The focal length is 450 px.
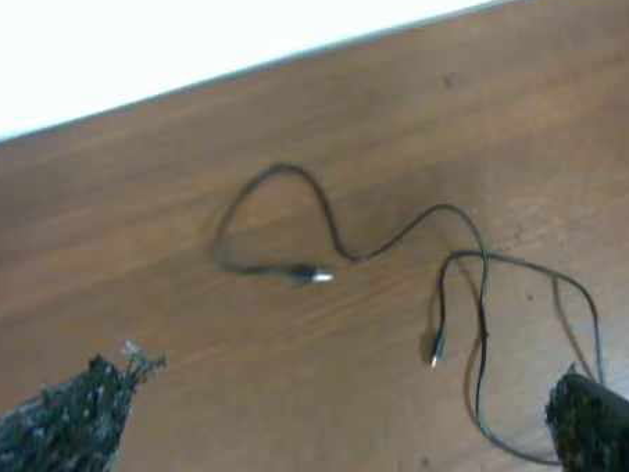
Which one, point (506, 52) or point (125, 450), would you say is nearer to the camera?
point (125, 450)

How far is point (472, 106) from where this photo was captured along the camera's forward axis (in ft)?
1.367

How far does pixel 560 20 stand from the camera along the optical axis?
0.447 metres

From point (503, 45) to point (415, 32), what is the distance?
0.293 feet

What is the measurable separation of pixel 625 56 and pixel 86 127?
526 mm

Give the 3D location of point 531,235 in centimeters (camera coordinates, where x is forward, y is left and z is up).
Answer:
(37.8, -18.9, 0.1)

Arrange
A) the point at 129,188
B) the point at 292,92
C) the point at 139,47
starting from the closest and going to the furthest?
the point at 139,47, the point at 129,188, the point at 292,92

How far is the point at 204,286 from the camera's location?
1.212ft

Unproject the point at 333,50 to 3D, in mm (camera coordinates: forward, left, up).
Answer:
(436, -19, 180)

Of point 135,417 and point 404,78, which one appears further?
point 404,78

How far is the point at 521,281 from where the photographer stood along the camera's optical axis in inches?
14.42

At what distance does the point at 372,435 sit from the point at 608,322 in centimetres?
21.6

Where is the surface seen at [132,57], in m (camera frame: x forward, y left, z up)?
(0.372, 0.146, 0.144)

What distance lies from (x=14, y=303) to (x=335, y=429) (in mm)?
267

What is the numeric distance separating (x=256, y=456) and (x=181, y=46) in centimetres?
32.6

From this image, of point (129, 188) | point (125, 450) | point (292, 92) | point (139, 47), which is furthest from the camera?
point (292, 92)

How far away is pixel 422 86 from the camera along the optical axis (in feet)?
1.389

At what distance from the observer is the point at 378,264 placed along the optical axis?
1.223 ft

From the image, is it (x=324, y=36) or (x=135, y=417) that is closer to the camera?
(x=135, y=417)

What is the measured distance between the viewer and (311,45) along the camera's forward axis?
430 mm

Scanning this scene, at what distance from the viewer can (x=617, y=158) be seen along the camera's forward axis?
399 mm

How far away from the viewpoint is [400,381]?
34.5 centimetres

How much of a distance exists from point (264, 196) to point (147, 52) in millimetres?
148
